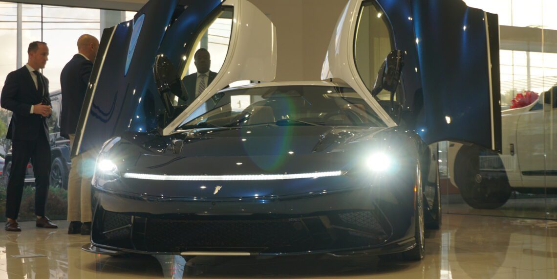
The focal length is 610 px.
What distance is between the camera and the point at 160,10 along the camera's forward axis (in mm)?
4180

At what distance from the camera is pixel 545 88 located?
267 inches

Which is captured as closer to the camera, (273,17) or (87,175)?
(87,175)

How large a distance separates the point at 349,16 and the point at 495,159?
3.90 metres

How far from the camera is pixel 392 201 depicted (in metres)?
2.84

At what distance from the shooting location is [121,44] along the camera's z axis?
414 cm

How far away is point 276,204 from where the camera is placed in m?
2.72

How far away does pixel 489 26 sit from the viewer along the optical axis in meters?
4.05

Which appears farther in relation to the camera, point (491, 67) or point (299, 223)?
point (491, 67)

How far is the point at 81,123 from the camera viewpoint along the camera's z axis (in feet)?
12.8

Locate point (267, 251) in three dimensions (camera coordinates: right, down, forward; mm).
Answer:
(-53, 511, 2791)

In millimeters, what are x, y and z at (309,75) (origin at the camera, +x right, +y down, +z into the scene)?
(469, -986, 9367)

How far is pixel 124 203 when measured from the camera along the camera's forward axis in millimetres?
2910

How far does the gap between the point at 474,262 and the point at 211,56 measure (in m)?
6.39

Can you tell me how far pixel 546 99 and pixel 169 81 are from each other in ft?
15.1

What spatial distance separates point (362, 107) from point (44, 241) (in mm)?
2952

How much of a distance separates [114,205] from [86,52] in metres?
3.20

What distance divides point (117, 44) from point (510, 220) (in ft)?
15.6

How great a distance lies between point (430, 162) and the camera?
428 centimetres

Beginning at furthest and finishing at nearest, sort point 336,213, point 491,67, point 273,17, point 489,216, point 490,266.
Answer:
point 273,17
point 489,216
point 491,67
point 490,266
point 336,213

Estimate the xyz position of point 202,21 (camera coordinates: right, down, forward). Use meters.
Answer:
(-0.55, -0.84, 4.38)

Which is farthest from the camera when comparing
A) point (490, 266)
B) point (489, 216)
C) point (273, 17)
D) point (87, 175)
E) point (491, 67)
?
point (273, 17)
